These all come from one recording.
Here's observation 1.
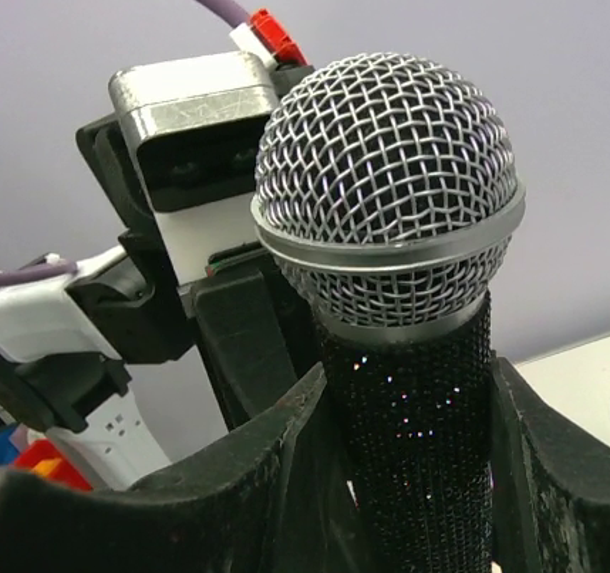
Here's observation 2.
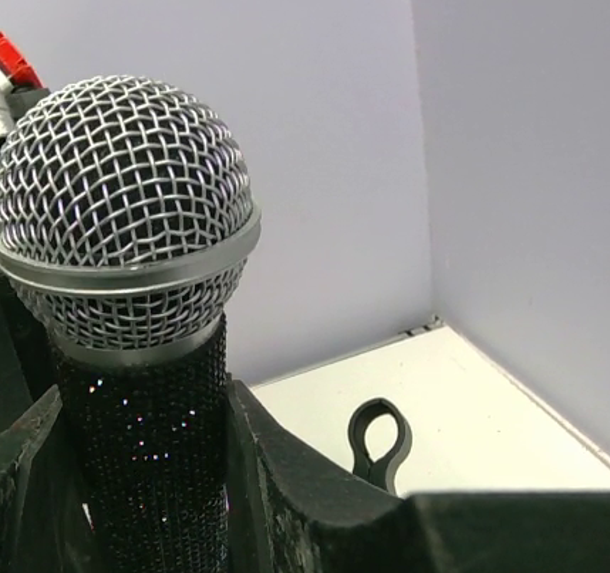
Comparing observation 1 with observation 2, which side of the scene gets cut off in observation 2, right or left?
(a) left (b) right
a

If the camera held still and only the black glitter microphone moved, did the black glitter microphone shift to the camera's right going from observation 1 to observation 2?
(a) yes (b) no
b

